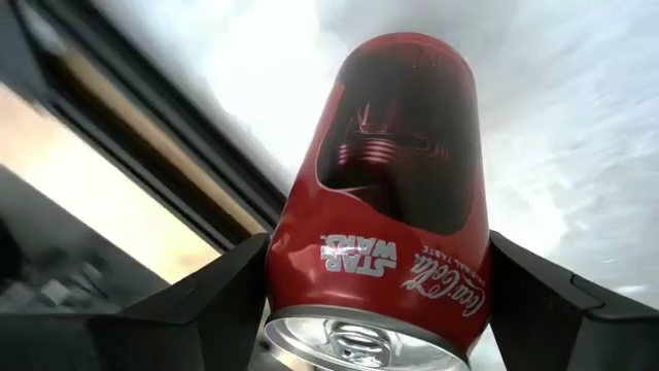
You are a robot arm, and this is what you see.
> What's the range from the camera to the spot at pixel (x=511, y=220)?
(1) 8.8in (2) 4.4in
1
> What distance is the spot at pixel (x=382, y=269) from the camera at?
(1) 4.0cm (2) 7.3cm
2
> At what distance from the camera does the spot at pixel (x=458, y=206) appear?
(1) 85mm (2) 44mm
1
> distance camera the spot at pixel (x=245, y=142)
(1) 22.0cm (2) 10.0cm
1
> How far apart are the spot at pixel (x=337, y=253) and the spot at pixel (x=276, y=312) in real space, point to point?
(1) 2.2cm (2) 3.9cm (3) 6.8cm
1
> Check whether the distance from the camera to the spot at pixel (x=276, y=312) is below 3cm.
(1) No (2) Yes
1
